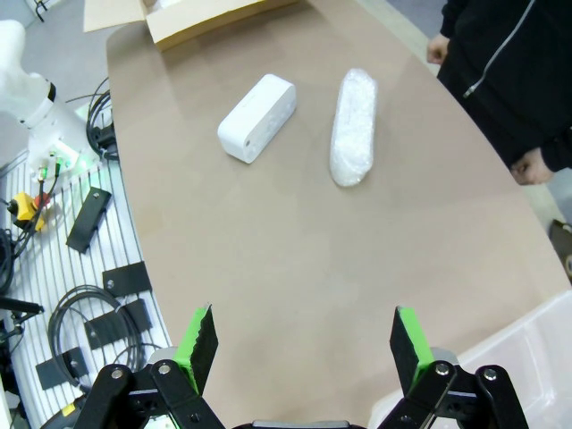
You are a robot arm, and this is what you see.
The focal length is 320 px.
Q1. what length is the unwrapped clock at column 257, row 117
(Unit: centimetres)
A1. 14

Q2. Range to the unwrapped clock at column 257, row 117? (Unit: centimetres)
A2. 44

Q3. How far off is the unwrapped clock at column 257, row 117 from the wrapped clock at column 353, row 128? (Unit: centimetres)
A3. 13

